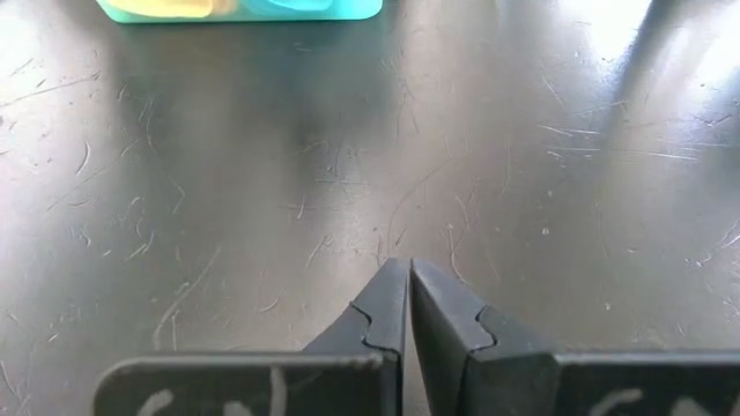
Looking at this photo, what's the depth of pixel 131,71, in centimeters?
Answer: 27.9 cm from the camera.
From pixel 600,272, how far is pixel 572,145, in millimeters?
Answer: Just about 85 mm.
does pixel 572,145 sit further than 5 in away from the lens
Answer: Yes.
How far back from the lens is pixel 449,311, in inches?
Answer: About 2.8 in.
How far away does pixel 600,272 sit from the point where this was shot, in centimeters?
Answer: 17.4 cm or so.
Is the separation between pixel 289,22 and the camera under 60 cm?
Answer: Yes.
